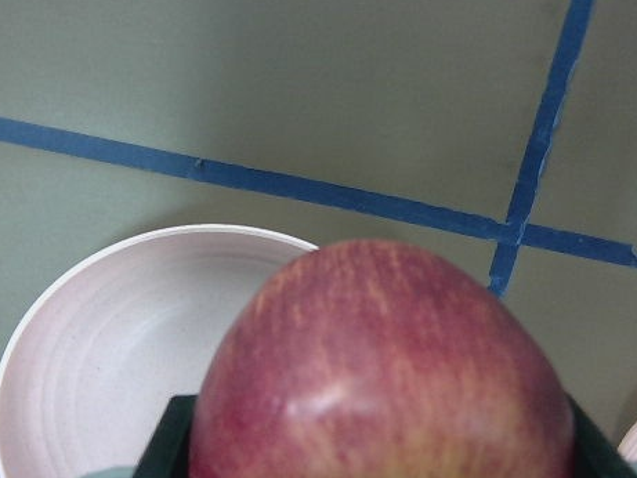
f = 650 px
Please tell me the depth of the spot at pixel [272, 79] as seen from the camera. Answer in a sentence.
That's 26.8 cm.
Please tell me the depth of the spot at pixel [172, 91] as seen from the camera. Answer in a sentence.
That's 26.9 cm.
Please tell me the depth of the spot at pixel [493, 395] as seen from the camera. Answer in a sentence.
That's 10.3 cm.
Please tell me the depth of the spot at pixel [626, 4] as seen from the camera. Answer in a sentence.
That's 26.1 cm.
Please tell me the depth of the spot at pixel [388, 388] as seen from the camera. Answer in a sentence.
That's 10.0 cm.
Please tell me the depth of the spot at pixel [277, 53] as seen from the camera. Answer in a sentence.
That's 26.5 cm.
